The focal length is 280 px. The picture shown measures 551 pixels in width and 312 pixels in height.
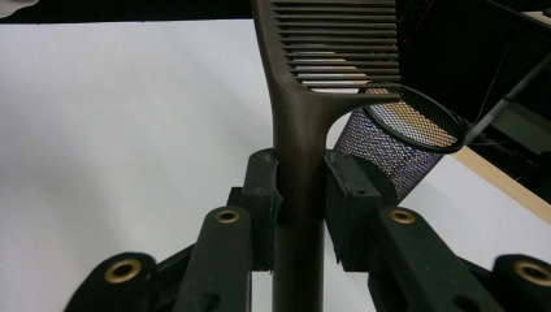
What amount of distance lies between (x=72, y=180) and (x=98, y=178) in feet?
0.058

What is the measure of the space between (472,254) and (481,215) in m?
0.065

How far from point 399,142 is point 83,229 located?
0.230 m

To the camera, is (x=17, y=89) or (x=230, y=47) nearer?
(x=17, y=89)

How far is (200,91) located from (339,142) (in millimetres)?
182

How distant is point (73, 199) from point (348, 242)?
0.220 meters

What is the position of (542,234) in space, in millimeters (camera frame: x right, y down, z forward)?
(295, 87, 310)

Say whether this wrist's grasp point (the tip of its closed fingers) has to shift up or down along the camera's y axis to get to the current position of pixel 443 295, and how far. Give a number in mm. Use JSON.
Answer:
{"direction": "down", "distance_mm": 17}

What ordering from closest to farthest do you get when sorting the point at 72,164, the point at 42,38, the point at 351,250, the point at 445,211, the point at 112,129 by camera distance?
the point at 351,250
the point at 72,164
the point at 112,129
the point at 445,211
the point at 42,38

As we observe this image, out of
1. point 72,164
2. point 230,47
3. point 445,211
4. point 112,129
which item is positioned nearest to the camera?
point 72,164

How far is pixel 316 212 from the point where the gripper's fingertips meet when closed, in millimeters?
31

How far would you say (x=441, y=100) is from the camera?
150.4cm

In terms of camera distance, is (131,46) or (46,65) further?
(131,46)

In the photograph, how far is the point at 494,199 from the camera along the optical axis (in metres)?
0.334

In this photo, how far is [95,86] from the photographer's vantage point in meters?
0.300

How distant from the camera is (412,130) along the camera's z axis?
259mm

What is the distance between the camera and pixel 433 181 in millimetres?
330

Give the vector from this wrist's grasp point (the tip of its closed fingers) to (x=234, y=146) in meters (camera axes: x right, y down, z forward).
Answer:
(-0.050, -0.016, 0.178)

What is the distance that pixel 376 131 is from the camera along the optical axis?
0.209m

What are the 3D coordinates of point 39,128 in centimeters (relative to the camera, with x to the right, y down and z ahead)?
(-20.6, -2.4, 24.6)

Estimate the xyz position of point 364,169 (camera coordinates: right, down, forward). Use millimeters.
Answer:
(72, 11, 228)

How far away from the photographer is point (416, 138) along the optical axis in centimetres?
25.9

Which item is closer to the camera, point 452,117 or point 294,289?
point 294,289

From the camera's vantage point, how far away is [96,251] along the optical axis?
0.616 ft

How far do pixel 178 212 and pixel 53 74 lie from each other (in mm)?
218

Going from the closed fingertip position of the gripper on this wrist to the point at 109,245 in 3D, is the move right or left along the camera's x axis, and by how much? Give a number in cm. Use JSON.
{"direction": "left", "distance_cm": 12.2}

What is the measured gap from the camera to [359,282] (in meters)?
0.218
